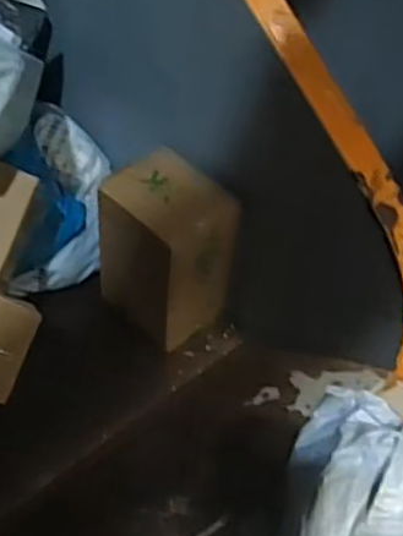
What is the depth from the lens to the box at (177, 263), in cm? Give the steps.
Edges: (166, 149), (166, 352)
Physical size across the line of sight ~ 22.2 cm
Size in the image = 352 - 149 = 203 px
Focal length ~ 700 px
Distance = focal length * physical size / size in the image = 700 * 22.2 / 203 = 76.6 cm
